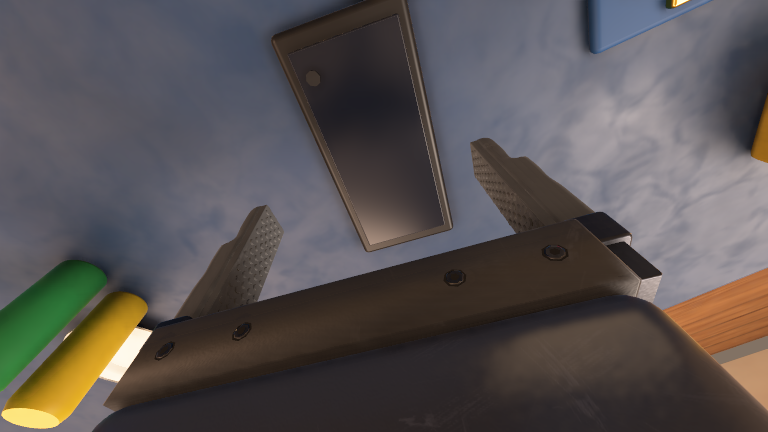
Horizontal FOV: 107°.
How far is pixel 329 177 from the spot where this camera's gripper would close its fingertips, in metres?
0.06

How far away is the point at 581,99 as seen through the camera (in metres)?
0.19

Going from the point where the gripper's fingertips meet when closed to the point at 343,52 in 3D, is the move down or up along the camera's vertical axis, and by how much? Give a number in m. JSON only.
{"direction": "up", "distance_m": 0.073}

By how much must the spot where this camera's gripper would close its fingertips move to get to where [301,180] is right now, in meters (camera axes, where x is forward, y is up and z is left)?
(0.049, 0.011, 0.051)

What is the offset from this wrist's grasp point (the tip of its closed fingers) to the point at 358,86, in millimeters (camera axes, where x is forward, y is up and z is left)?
(8, 60, 7)

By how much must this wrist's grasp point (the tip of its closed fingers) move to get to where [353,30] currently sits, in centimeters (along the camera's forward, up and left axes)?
(-0.7, 8.2, 0.8)

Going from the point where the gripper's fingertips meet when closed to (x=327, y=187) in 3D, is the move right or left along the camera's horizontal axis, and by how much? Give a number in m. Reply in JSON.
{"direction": "left", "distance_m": 0.033}

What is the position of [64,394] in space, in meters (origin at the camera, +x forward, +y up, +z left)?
(0.190, -0.118, 0.210)

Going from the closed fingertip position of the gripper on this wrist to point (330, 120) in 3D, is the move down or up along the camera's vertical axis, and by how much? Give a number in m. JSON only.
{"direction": "up", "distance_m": 0.043}

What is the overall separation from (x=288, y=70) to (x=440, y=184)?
4.67 inches

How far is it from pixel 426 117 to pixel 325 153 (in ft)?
0.22

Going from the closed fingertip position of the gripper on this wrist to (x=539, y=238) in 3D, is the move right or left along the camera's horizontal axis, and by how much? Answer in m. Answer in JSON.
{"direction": "right", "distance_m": 0.042}

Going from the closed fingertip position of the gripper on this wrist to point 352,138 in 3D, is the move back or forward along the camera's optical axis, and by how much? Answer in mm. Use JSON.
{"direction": "forward", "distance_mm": 25}

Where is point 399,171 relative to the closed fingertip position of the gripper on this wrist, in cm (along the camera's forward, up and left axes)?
(3.9, 1.6, -1.8)

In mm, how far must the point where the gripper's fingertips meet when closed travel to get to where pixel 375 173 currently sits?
42

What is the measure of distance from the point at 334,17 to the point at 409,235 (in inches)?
5.88

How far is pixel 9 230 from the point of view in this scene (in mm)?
211

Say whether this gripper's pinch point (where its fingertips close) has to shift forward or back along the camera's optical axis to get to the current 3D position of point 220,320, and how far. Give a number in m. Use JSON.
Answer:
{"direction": "back", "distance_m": 0.083}

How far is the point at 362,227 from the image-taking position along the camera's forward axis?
8.60 inches

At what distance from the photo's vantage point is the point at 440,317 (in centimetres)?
5.5
